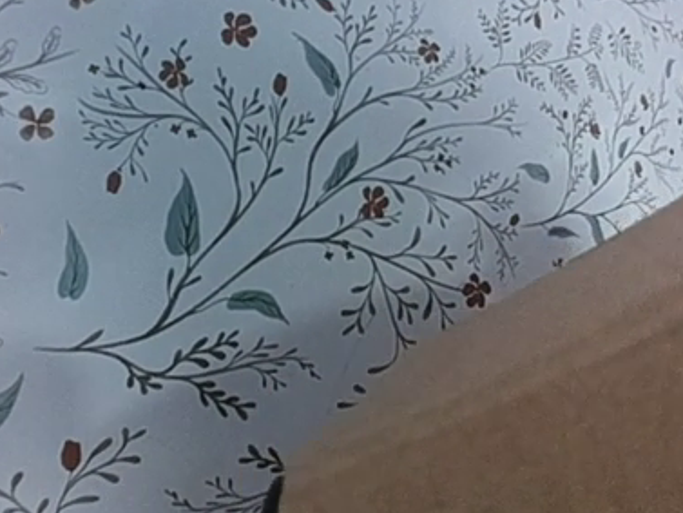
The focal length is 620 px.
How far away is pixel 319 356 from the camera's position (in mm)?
255

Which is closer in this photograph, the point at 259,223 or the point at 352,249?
the point at 259,223

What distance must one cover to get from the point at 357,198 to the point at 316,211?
22mm

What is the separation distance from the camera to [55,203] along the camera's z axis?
20.1 cm

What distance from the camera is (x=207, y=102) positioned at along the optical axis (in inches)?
9.23

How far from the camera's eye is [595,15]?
0.390 metres

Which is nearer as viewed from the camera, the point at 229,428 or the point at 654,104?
the point at 229,428

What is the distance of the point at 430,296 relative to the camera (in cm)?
28.8

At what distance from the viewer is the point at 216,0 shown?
238 mm

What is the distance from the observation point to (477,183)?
1.019 feet

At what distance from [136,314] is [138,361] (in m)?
0.017

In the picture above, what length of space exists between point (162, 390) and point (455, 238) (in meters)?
0.157

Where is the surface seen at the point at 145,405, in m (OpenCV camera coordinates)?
(-0.071, 0.056, 0.215)

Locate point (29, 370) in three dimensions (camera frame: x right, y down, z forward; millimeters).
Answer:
(-107, 42, 193)

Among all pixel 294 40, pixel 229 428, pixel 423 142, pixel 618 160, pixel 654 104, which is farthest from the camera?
pixel 654 104

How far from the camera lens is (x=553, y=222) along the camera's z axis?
1.120 feet

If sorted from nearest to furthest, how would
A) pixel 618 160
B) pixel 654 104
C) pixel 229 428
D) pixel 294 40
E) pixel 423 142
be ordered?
pixel 229 428, pixel 294 40, pixel 423 142, pixel 618 160, pixel 654 104

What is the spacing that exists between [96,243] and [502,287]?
0.664ft

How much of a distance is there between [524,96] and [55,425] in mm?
291

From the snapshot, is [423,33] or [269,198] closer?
[269,198]

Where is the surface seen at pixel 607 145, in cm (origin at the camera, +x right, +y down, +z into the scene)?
(17.8, -7.0, 38.1)

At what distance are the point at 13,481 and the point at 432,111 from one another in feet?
0.807

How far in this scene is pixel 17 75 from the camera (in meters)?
0.194
